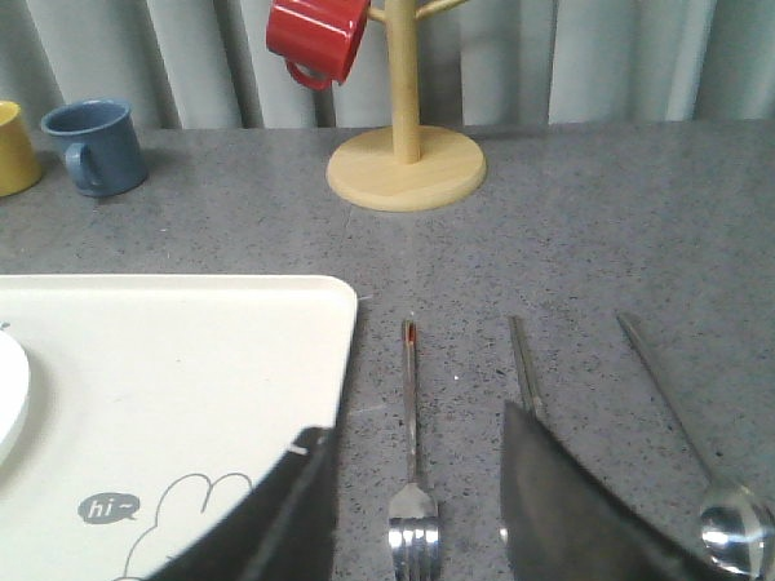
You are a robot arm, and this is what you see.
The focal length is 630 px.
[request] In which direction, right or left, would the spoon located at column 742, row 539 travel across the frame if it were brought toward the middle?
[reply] Left
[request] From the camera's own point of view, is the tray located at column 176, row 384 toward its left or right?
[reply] Left
